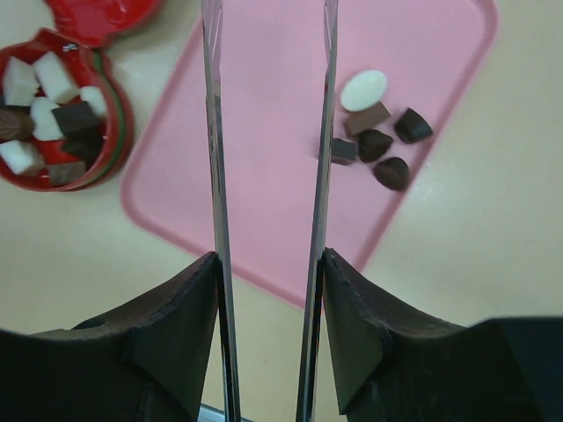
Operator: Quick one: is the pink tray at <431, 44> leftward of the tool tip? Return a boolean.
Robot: False
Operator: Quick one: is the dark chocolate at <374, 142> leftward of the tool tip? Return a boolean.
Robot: False
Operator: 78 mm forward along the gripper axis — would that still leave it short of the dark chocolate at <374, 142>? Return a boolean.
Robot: True
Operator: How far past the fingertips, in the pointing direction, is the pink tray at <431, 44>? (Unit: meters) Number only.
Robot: 0.213
